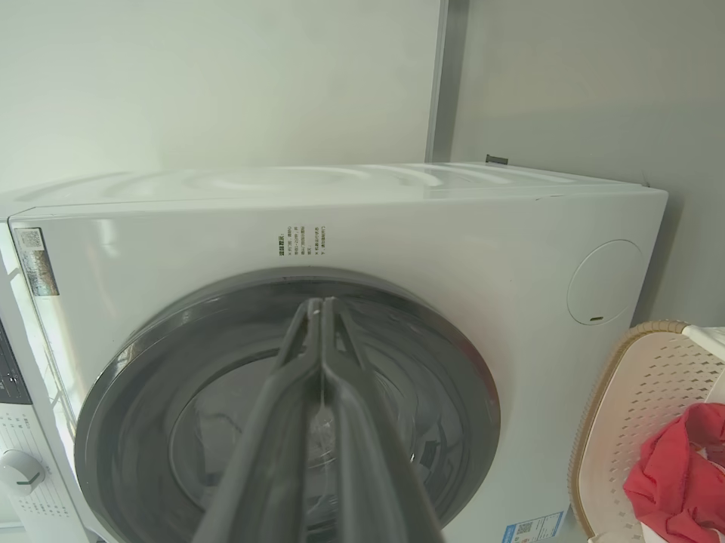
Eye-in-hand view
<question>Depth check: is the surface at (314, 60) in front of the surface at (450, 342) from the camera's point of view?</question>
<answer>No</answer>
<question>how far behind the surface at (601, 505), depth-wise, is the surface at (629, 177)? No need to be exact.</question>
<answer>About 4 inches</answer>
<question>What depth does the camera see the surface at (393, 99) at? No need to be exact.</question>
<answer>About 36 inches</answer>
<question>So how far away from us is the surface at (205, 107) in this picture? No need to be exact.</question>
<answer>About 33 inches</answer>
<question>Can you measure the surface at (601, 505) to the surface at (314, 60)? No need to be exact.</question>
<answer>About 37 inches</answer>
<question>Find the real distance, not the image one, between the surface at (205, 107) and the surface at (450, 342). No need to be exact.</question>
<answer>About 30 inches</answer>
